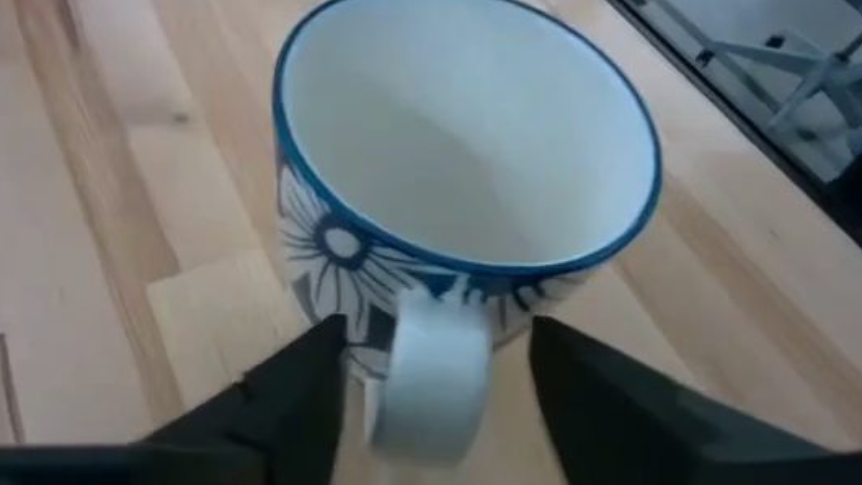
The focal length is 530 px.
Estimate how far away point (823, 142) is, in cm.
178.2
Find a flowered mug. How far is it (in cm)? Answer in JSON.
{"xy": [470, 149], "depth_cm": 13.6}
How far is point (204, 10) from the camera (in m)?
0.27
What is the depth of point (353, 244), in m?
0.09
